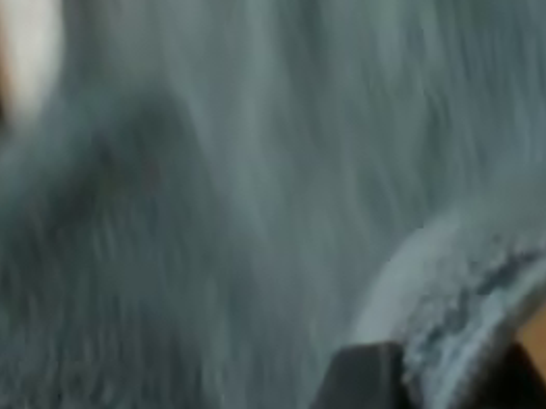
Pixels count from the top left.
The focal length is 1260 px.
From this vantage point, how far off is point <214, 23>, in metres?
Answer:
Around 0.337 m.
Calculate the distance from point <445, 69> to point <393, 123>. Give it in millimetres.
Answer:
Estimated: 20 mm.
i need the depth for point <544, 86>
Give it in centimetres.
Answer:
Close to 26.0 cm.
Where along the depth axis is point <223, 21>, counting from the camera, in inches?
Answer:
Maybe 13.2 in.
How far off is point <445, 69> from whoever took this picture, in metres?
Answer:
0.279 m, roughly.
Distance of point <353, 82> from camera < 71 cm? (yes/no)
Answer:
yes
